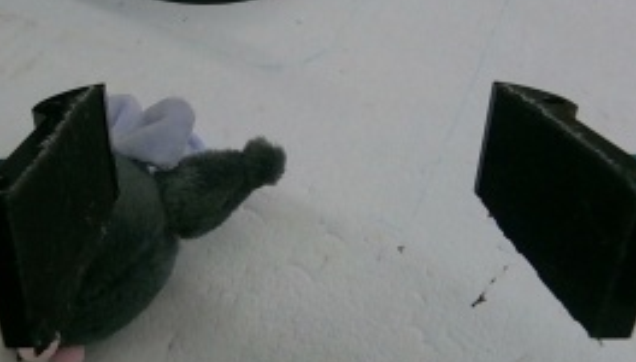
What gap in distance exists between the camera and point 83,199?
0.288ft

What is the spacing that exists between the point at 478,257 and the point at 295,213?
0.228ft

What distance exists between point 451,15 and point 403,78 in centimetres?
6.5

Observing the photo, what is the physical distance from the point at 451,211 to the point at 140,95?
0.14 metres

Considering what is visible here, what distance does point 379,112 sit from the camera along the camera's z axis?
24.4 cm

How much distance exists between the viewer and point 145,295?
0.14 metres

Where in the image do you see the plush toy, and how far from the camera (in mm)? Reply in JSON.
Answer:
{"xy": [143, 206], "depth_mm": 140}

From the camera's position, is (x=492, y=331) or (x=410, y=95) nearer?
(x=492, y=331)

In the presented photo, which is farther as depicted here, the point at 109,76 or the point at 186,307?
the point at 109,76

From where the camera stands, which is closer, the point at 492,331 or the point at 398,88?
the point at 492,331

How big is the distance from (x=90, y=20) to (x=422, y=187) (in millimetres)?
187

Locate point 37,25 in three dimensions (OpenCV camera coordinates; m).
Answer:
(-0.145, -0.080, 0.250)

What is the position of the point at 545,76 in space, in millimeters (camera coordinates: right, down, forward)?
(113, -53, 274)

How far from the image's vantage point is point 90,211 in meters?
0.09

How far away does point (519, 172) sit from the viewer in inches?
4.05

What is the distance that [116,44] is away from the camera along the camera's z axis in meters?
0.25

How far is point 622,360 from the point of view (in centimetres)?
18.8

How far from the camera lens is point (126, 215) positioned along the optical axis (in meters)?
0.14
